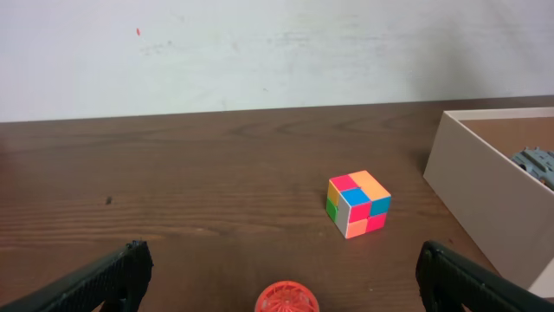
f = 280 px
Wrist-cam up/down from the gripper axis toward the orange round toy:
Down.
the multicoloured cube side relative to gripper (left/right):
Right.
the multicoloured cube offset from the gripper tips along pointing direction:
172 millimeters.
